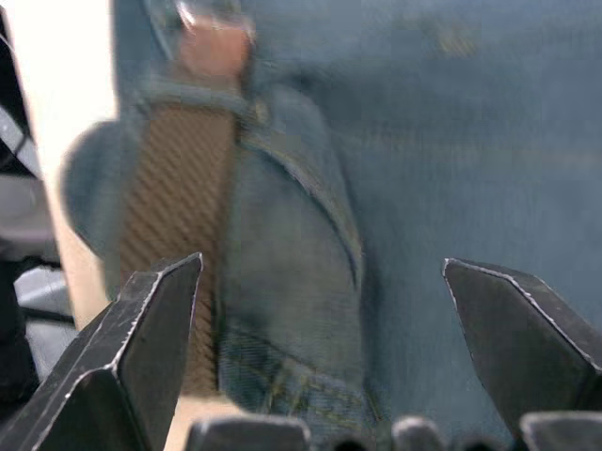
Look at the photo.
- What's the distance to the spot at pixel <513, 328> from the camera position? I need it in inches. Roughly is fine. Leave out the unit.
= 3
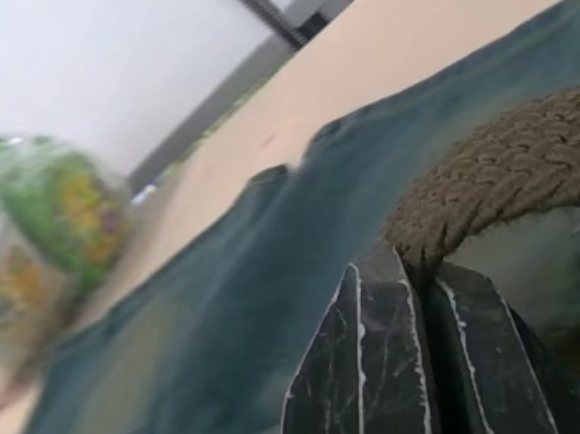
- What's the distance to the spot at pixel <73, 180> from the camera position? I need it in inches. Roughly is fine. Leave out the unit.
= 23
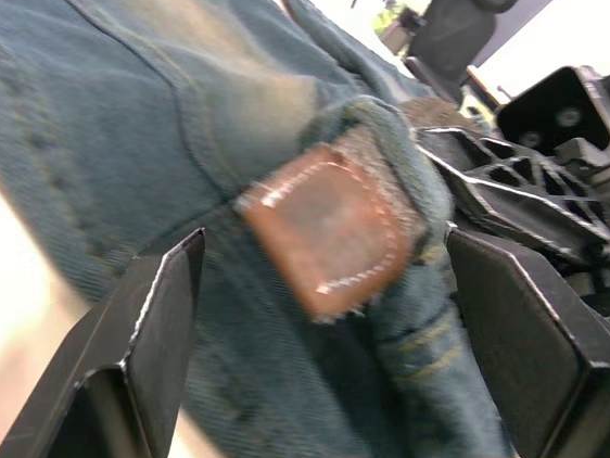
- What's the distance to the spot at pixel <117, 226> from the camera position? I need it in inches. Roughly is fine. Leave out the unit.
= 4
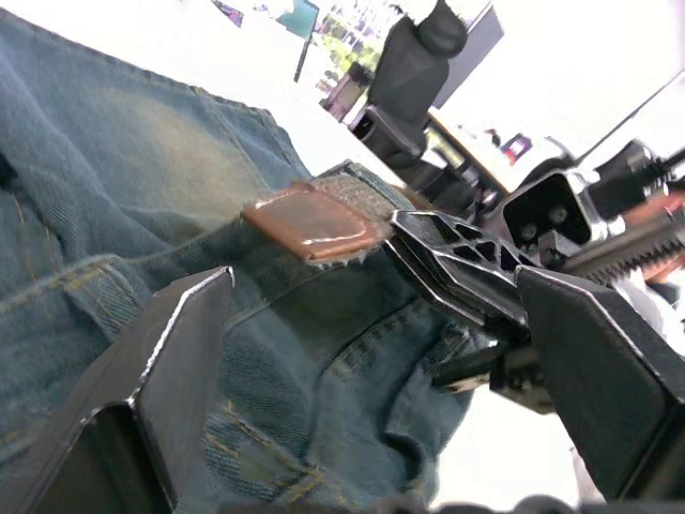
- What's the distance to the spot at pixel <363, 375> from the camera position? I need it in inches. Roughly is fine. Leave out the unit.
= 8
